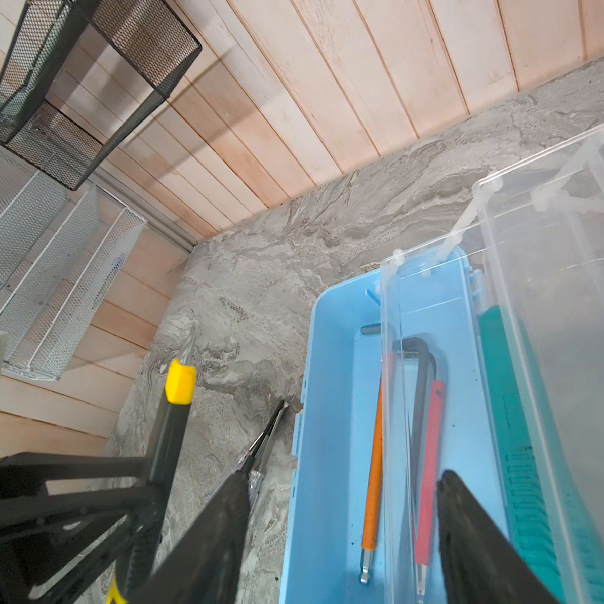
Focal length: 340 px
Operator: From the camera's view, is my hand to the right of the red hex key located at <431, 447>? Reply YES or NO.
Robot: NO
Operator: From the gripper's fingertips, is the orange hex key located at <376, 462> at most 41 cm away in a straight line? Reply YES or NO.
Robot: YES
